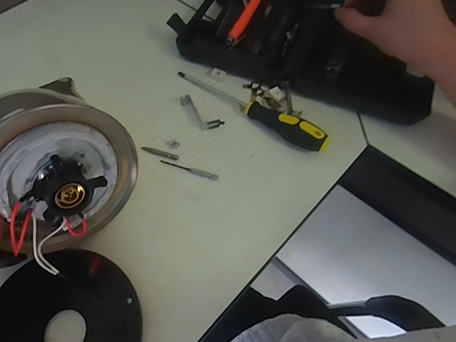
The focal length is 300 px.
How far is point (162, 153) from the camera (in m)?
0.364
